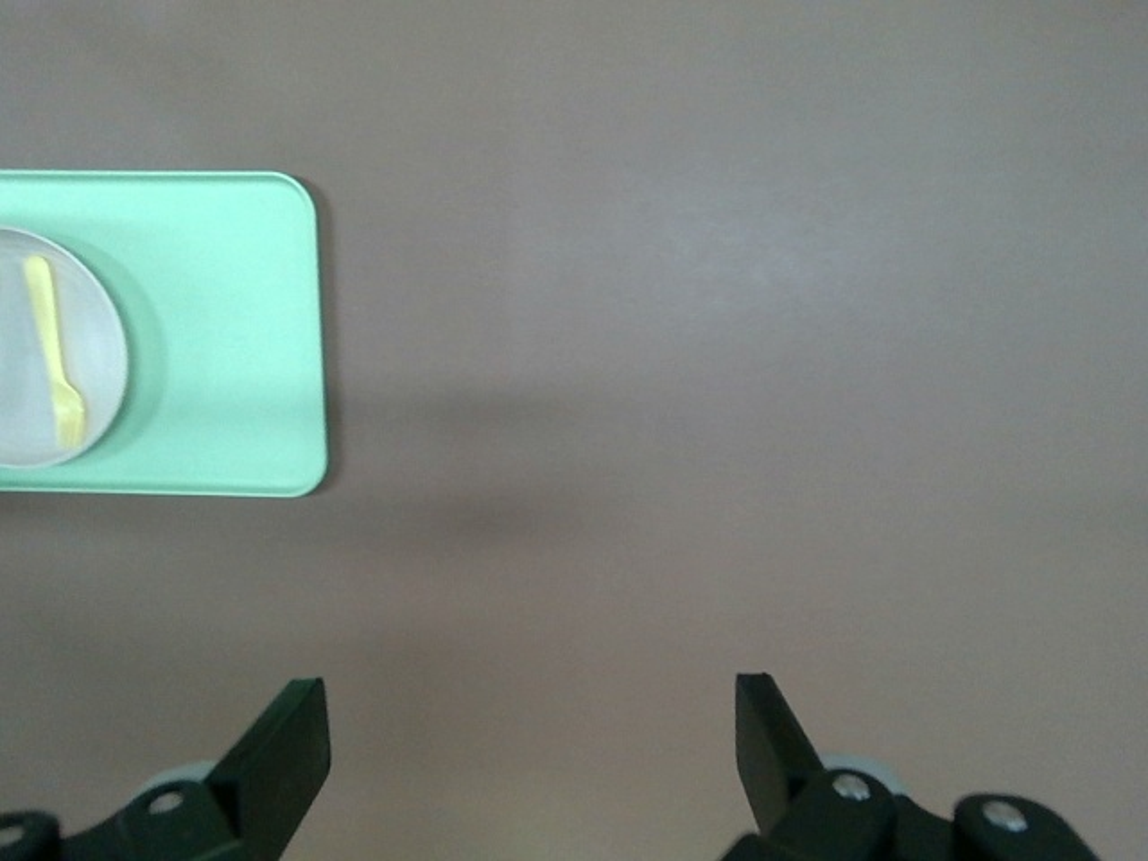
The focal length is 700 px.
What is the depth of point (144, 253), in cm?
56.7
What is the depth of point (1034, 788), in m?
0.610
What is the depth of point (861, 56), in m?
0.519
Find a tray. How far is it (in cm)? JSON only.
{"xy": [205, 259], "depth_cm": 56.6}
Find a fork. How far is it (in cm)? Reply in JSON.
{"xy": [69, 411], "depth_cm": 58.4}
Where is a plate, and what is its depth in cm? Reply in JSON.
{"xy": [94, 339], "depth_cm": 57.9}
